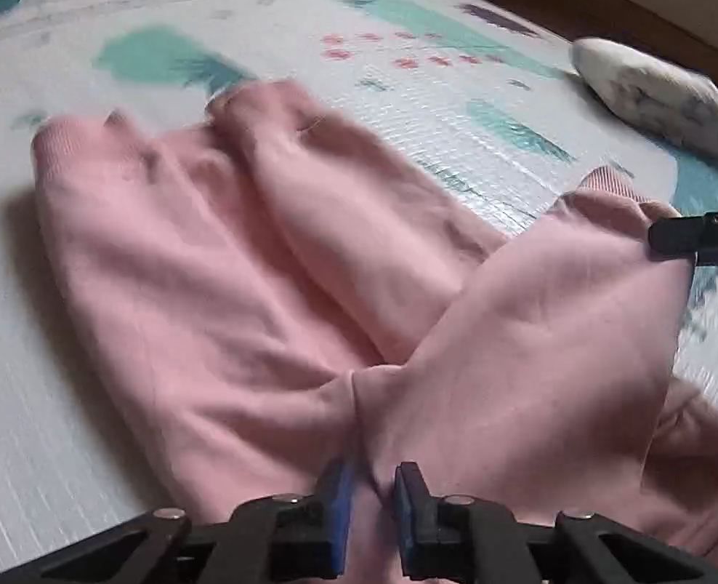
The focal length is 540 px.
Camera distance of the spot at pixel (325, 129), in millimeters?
around 294 millimeters
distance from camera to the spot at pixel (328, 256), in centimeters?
around 21.7 centimeters
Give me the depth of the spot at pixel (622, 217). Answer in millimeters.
around 239 millimeters
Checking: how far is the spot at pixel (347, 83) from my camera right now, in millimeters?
around 419 millimeters
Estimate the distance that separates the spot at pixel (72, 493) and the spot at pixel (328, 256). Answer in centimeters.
around 13.1 centimeters
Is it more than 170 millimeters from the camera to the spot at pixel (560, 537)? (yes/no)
no
